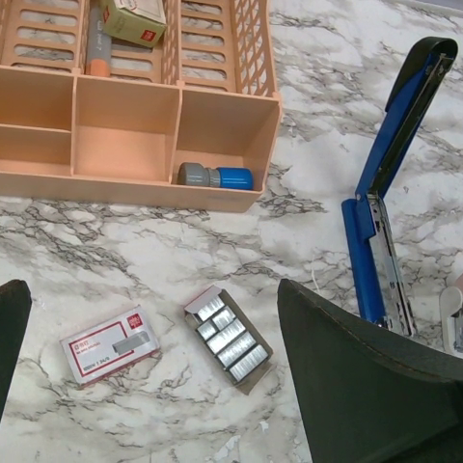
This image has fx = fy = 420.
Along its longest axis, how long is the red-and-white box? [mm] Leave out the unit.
66
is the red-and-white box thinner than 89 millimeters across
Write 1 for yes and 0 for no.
1
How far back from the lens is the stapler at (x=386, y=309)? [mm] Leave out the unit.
369
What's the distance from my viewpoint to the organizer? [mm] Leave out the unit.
346
